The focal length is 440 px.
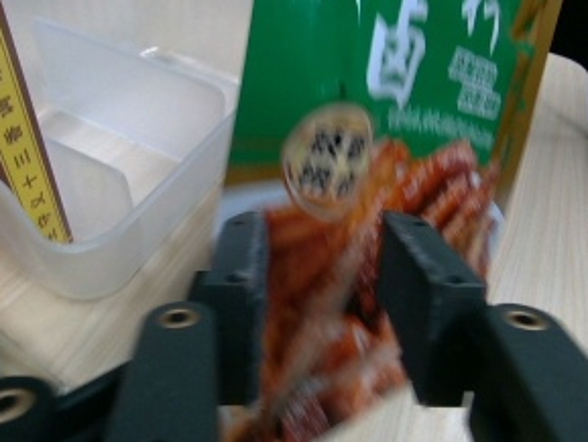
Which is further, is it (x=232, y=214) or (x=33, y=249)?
(x=33, y=249)

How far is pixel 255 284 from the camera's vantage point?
0.247ft

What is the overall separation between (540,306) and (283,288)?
0.183 meters

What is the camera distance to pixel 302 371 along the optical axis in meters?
0.135

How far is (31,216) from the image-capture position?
0.189m

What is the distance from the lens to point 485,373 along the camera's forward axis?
0.228ft

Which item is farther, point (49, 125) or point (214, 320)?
point (49, 125)

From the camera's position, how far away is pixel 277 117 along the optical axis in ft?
0.359

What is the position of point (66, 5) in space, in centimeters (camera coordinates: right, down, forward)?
(-14.4, -13.7, 27.5)

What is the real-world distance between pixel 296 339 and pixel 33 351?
0.128 meters

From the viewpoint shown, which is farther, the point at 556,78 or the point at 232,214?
the point at 556,78

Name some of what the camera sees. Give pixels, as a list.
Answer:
- pouch (393, 98)

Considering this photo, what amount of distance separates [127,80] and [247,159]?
18.8 centimetres

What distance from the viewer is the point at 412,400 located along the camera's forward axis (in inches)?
7.87

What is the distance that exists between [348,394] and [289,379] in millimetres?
22

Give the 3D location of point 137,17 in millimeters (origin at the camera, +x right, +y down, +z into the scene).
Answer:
(-121, -158, 338)

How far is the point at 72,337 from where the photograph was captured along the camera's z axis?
0.639 ft

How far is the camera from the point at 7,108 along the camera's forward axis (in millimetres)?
156
